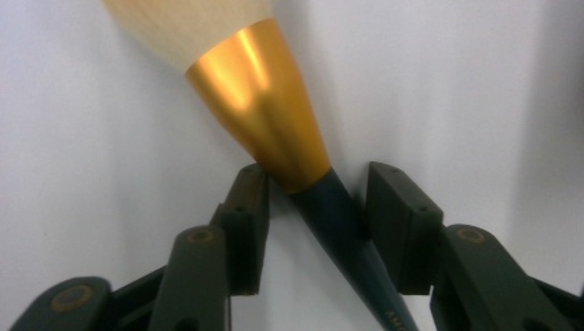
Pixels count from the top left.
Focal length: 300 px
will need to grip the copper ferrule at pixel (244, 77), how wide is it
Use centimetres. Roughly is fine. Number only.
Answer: 2
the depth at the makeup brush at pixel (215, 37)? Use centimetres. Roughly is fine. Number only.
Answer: 7
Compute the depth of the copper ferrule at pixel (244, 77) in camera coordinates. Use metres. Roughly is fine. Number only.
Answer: 0.07
